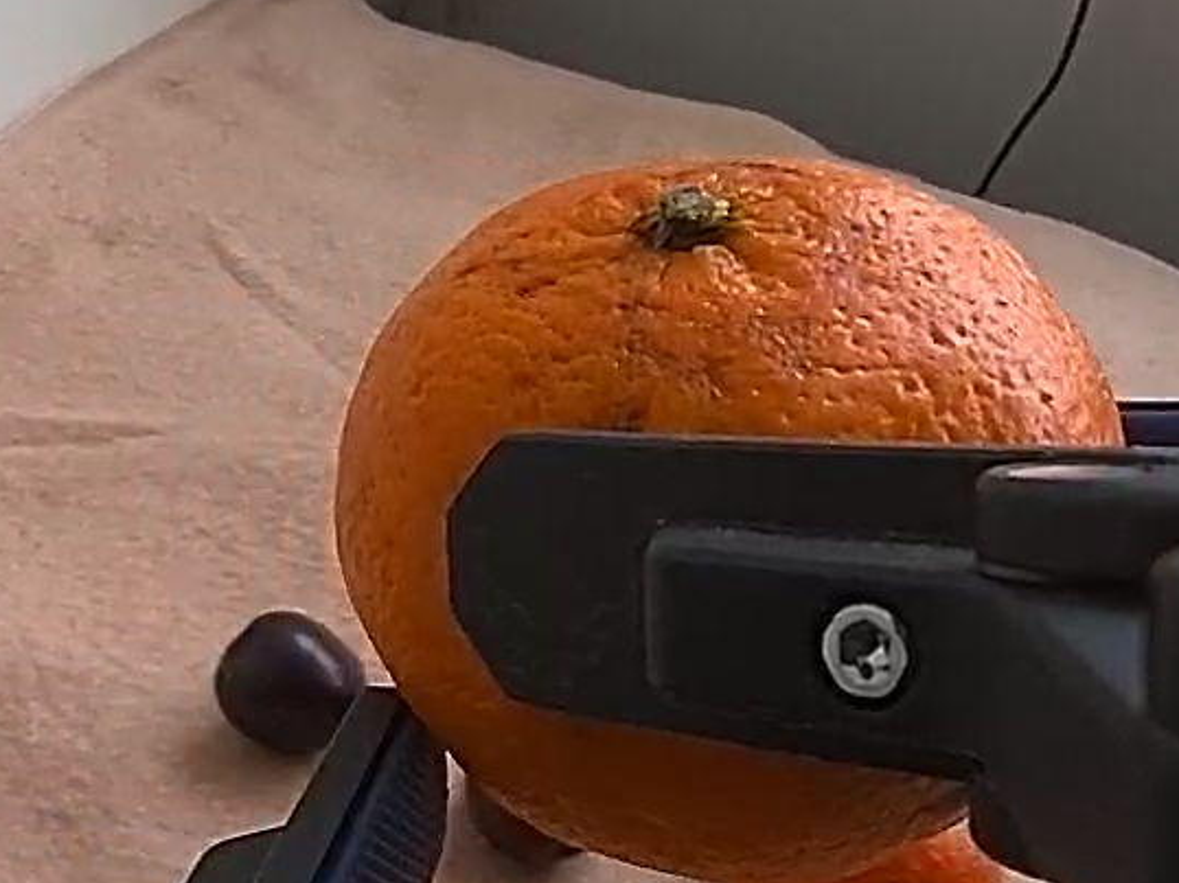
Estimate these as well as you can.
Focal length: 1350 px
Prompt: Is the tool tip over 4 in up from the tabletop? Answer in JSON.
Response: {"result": false}

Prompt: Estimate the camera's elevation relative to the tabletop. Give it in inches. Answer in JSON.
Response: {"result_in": 7.3}

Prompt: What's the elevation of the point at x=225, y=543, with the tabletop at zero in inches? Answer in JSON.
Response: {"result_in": 0.0}

